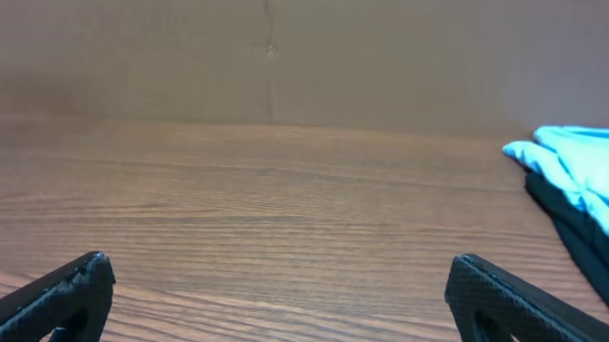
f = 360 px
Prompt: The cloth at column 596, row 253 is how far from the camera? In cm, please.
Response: 34.4 cm

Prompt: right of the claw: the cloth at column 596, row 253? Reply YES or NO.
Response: YES

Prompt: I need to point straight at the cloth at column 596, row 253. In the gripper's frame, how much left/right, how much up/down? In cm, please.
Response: 30.4 cm to the right and 17.1 cm down

